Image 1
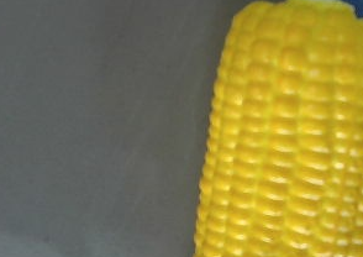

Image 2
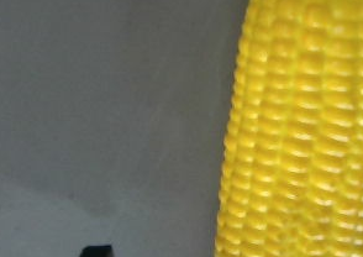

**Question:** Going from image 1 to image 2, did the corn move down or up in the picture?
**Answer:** up

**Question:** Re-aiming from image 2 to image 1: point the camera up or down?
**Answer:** up

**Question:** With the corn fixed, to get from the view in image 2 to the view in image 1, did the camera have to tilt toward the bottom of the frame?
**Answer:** no

